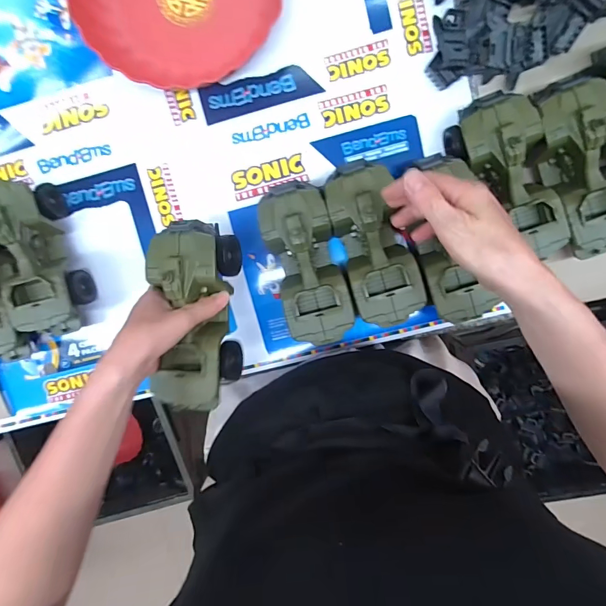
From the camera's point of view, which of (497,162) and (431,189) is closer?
(431,189)

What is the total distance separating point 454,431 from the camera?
0.307 m

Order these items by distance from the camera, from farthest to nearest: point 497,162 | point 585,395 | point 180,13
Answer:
point 180,13
point 497,162
point 585,395

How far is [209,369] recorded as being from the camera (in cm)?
36.9

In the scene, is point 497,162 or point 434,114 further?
point 434,114

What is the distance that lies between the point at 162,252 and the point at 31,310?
0.688 feet

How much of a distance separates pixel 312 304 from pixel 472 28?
0.360 meters

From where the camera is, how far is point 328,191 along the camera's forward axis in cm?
42.1

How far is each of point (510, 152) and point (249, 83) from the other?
1.018 feet

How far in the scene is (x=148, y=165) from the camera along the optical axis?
1.592ft

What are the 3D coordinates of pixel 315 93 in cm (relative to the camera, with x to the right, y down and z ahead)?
(1.6, -25.6, 46.2)

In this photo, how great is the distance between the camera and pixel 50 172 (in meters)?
0.489

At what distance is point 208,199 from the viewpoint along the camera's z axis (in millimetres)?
490

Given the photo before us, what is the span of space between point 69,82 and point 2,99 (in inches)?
3.48

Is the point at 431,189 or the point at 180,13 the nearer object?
the point at 431,189

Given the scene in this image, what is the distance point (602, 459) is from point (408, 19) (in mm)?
497

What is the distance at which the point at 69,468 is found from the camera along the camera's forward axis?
29.0 centimetres

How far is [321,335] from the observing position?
0.442 metres

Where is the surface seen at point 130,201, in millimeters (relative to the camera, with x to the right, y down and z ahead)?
(-225, -133, 495)

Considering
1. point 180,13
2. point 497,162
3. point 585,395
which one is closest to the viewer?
point 585,395

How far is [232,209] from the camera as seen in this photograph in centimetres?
49.3

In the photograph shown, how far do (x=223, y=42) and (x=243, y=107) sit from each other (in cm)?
7.3

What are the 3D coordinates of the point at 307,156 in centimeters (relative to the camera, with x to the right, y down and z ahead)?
(0.6, -18.4, 47.3)
